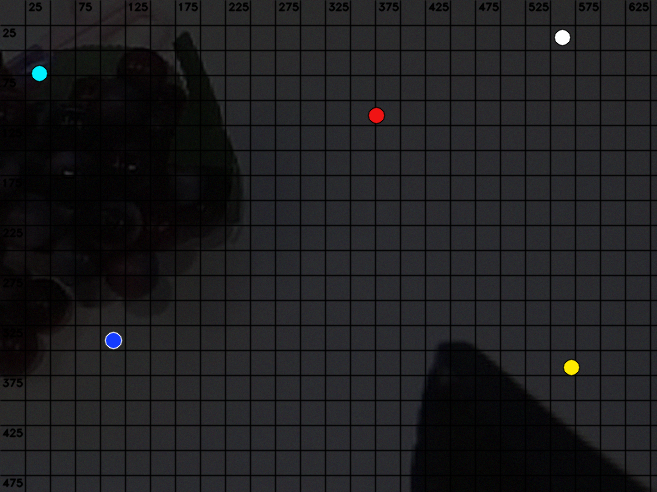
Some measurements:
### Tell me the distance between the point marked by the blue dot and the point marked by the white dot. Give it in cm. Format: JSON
{"answer_cm": 23.8}

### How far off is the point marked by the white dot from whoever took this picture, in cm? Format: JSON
{"answer_cm": 46.6}

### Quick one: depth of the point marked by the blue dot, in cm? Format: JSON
{"answer_cm": 36.8}

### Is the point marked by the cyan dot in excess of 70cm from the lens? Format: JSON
{"answer": false}

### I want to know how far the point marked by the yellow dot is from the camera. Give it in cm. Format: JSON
{"answer_cm": 37.8}

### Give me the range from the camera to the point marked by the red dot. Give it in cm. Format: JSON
{"answer_cm": 43.4}

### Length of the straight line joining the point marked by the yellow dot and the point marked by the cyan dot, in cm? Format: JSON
{"answer_cm": 23.8}

